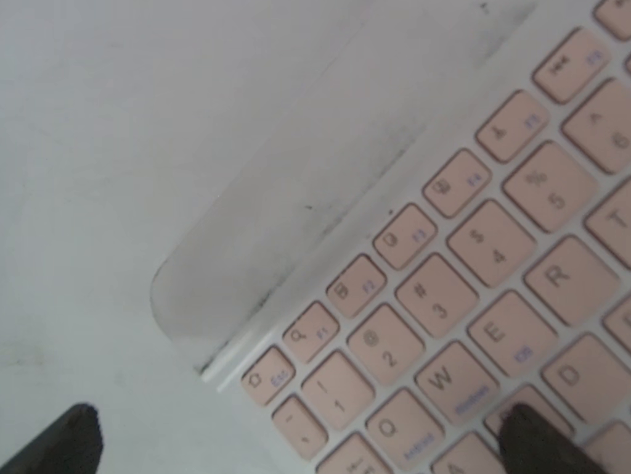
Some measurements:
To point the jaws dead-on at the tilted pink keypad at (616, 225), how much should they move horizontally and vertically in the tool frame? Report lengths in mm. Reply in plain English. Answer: Go 69 millimeters to the right and 42 millimeters up.
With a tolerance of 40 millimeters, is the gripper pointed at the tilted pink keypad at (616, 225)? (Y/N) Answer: N
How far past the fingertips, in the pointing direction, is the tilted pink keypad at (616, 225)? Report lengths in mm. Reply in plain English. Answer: 16 millimeters or so.
